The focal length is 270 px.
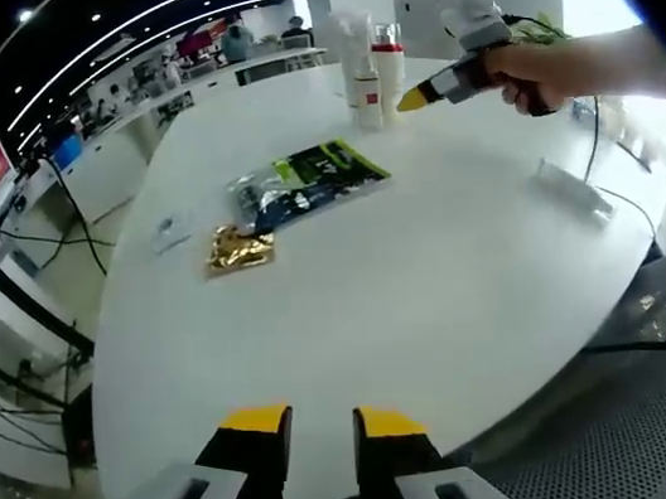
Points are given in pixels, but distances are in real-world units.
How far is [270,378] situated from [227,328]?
52 millimetres

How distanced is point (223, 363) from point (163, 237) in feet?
0.607

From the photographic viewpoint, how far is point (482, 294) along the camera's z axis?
16.6 centimetres

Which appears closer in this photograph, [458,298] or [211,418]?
[211,418]

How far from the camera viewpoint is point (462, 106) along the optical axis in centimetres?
43.2

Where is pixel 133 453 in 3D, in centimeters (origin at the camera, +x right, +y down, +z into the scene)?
(-14.7, 14.2, 10.9)

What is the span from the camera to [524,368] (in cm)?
12.5

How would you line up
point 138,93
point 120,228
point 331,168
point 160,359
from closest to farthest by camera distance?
1. point 160,359
2. point 331,168
3. point 120,228
4. point 138,93

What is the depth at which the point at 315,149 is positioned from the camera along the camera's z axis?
323mm

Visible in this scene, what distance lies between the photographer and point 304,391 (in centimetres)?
13.9

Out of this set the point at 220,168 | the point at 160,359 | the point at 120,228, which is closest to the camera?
the point at 160,359

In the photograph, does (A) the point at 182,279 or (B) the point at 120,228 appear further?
(B) the point at 120,228

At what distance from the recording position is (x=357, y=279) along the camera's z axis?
0.616 ft

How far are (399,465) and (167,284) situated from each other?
0.236m

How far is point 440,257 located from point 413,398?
0.106 metres

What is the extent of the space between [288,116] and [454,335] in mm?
458

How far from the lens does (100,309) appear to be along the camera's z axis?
0.207 meters

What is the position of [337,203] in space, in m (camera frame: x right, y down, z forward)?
(0.004, -0.043, 0.248)

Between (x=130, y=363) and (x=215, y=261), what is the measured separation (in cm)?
12.0

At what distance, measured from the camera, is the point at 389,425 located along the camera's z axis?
0.081 metres

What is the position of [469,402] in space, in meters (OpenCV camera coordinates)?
(0.080, 0.084, 0.120)

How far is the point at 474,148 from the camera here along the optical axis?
1.005 feet

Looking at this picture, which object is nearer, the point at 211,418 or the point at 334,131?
the point at 211,418
